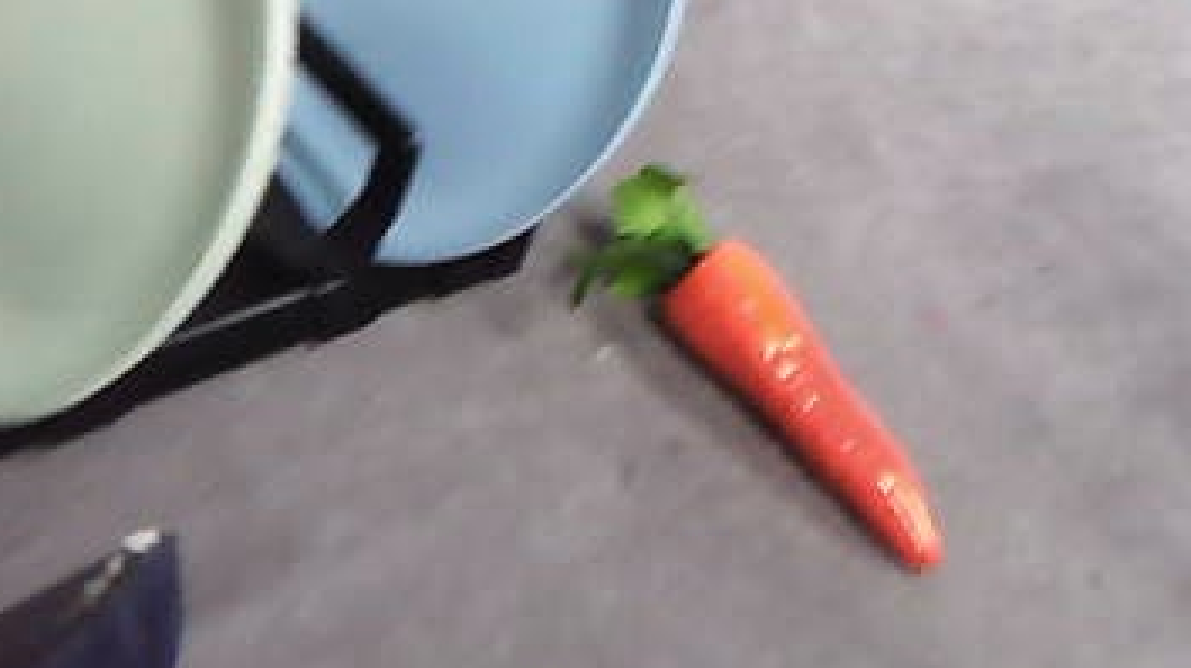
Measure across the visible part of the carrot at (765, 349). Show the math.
True size ≈ 14.2 cm
Opposite edges: (614, 227), (913, 468)
Size in pixels = √((913 - 614)² + (468 - 227)²) = 384 px
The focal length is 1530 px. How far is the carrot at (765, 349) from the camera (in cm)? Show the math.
Distance from the camera = focal length · true size / size in pixels = 1530 · 14.2 / 384 = 56.6 cm
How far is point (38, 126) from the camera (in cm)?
44.2
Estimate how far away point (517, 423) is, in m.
0.519
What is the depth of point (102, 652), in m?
0.113
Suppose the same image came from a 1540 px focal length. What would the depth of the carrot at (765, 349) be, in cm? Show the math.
Distance from the camera = focal length · true size / size in pixels = 1540 · 14.2 / 384 = 56.9 cm
